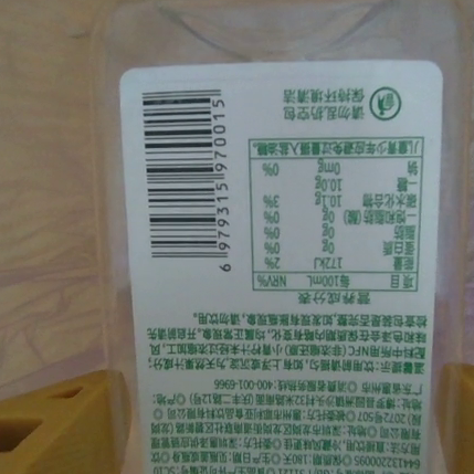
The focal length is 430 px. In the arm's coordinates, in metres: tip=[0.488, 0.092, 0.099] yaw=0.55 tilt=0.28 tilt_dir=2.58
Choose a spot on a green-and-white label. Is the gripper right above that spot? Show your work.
Green-and-white label: pixel (283, 180)
Where the gripper would land: (278, 385)
Offset right in the picture ~ 0.002 m
Offset up in the picture ~ 0.045 m
Picture right, in the arm's axes = (cos(yaw), sin(yaw)) = (cos(0.55), sin(0.55)) = (0.853, 0.523)
Picture up, in the arm's axes = (-sin(yaw), cos(yaw)) = (-0.523, 0.853)
Move = offset right * picture right + offset up * picture up = 0.002 * (0.853, 0.523) + 0.045 * (-0.523, 0.853) = (-0.022, 0.039) m
Goal = tip + move = (0.488, 0.092) + (-0.022, 0.039) = (0.466, 0.131) m
Length of the move = sqrt((-0.022)**2 + 0.039**2) = 0.045 m
Lined up (within 0.02 m)? 0.045 >= 0.02, so no
